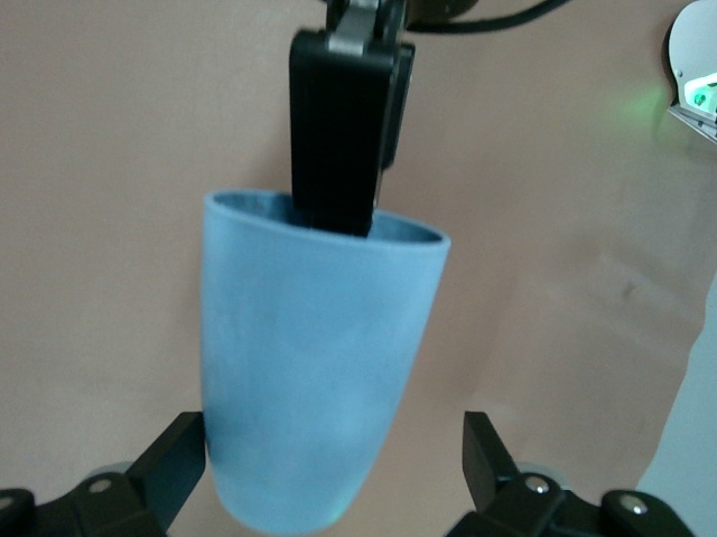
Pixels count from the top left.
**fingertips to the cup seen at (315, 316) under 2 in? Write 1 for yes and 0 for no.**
0

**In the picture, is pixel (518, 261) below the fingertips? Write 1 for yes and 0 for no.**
0

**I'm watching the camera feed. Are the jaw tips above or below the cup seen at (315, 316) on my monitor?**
below

